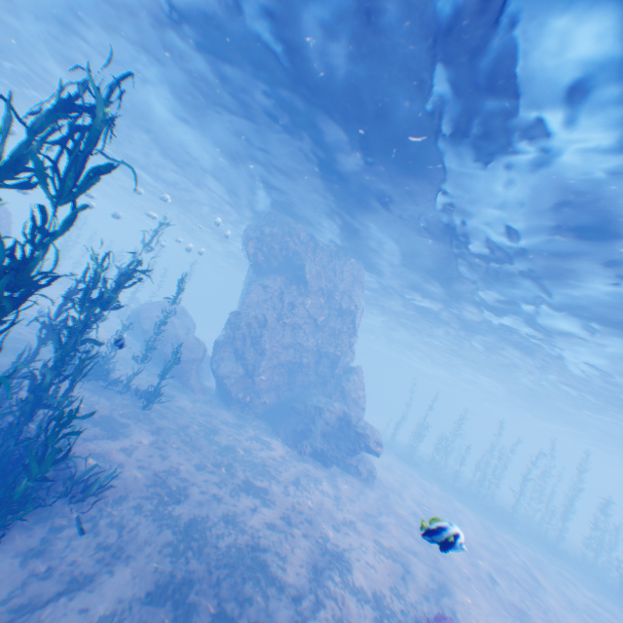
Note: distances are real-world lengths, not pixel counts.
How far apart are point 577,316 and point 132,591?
19.9 meters

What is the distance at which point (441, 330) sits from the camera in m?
29.4

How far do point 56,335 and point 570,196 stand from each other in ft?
47.5

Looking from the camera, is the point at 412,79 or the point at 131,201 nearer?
the point at 412,79

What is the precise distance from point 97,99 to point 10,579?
27.7 feet

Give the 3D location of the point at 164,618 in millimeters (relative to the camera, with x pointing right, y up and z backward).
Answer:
(-2623, -5500, -5578)

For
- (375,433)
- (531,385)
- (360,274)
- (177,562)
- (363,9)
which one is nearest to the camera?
(177,562)

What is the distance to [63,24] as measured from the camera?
44.5 ft

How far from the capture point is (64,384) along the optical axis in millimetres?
11320

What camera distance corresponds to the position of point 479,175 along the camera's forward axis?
406 inches

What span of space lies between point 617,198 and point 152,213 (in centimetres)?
2086

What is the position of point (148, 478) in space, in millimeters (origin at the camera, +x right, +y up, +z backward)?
(-4617, -4727, -8820)

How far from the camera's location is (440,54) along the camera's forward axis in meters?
7.49

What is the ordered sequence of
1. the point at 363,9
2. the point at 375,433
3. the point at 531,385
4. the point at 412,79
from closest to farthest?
the point at 363,9
the point at 412,79
the point at 375,433
the point at 531,385

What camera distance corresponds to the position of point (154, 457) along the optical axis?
9820 mm

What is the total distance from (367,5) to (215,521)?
13.4 metres

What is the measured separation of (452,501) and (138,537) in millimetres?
24581

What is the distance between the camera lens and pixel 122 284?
765 centimetres

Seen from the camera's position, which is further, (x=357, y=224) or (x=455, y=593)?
(x=357, y=224)

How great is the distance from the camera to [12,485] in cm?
586

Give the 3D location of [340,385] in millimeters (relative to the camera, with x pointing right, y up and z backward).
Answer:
(1950, -5058, -21156)

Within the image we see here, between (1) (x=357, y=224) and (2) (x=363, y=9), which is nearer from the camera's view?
(2) (x=363, y=9)

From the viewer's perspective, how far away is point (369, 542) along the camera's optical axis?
11.1 metres
